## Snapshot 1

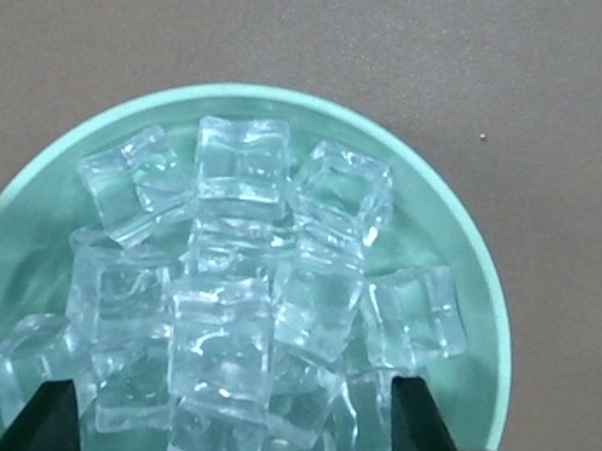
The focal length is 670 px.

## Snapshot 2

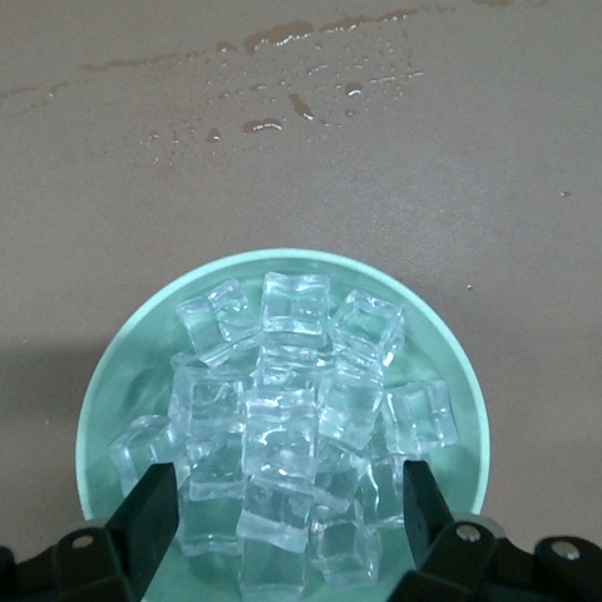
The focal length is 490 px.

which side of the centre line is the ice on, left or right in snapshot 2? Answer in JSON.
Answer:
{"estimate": "right"}
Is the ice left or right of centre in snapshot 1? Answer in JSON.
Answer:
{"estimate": "right"}
